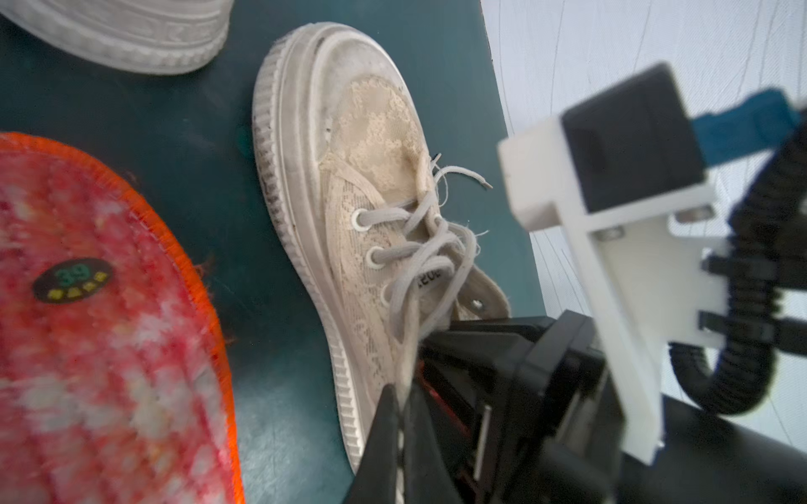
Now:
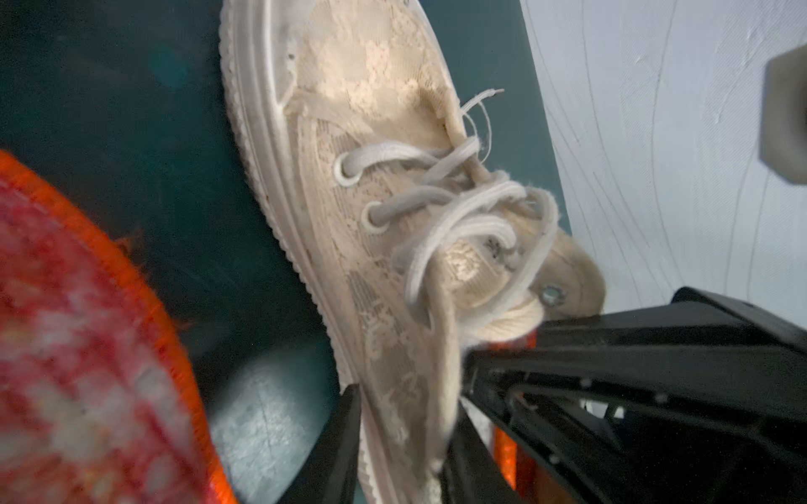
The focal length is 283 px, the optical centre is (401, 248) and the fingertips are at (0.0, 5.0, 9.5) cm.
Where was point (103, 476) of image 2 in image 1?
[164, 454]
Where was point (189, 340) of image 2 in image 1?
[231, 353]
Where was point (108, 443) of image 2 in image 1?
[170, 427]
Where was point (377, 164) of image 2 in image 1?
[383, 222]
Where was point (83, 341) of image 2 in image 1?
[165, 340]
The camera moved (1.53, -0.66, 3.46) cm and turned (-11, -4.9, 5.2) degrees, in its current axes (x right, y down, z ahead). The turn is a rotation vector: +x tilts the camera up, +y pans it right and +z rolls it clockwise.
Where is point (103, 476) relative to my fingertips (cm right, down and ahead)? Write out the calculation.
In image 1: (164, 454)
Lens distortion: small
Without the rotation = (164, 454) rotated by (11, 4.9, -5.2) degrees = (239, 387)
Shift in x = 239 - 103 = 136 px
Pixels from centre = 239 - 401 = -162 px
Depth = (focal length * move right - pixels from centre * move ahead) / shift = (283 * 1.53 - (-162) * 3.46) / 136 = (432.99 - (-560.52)) / 136 = 993.51 / 136 = 7.3 cm
Right of the camera ≈ -7.7 cm
Down from the camera ≈ 5.6 cm
From the fingertips = (right, down, depth) - fingertips = (-7.7, 5.6, 7.3) - (0.0, 5.0, 9.5) = (-7.7, 0.6, -2.2) cm
Would closing now pinch that exact spot? no
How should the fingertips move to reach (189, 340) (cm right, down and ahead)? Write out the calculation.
In image 1: (231, 353)
Lens distortion: small
Without the rotation = (231, 353) rotated by (11, 4.9, -5.2) degrees = (277, 304)
Shift in x = 277 - 189 = 88 px
Pixels from centre = 277 - 401 = -124 px
Depth = (focal length * move right - pixels from centre * move ahead) / shift = (283 * 1.53 - (-124) * 3.46) / 88 = (432.99 - (-429.04)) / 88 = 862.03 / 88 = 9.8 cm
Right of the camera ≈ -7.4 cm
Down from the camera ≈ 3.0 cm
From the fingertips = (right, down, depth) - fingertips = (-7.4, 3.0, 9.8) - (0.0, 5.0, 9.5) = (-7.4, -2.0, 0.3) cm
Would closing now pinch that exact spot? no
